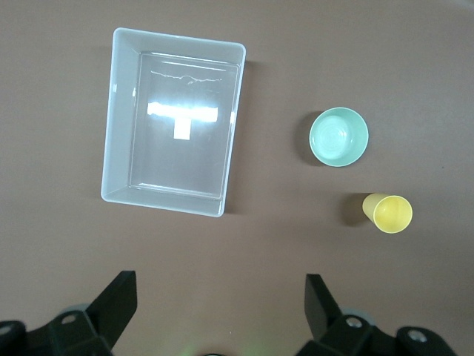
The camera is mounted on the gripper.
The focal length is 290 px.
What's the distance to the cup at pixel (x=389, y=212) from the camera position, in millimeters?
610 mm
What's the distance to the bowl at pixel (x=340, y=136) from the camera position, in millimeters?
627 mm
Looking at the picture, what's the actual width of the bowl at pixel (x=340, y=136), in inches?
4.8 in
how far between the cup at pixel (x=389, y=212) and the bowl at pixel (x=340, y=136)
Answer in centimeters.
19.2 cm
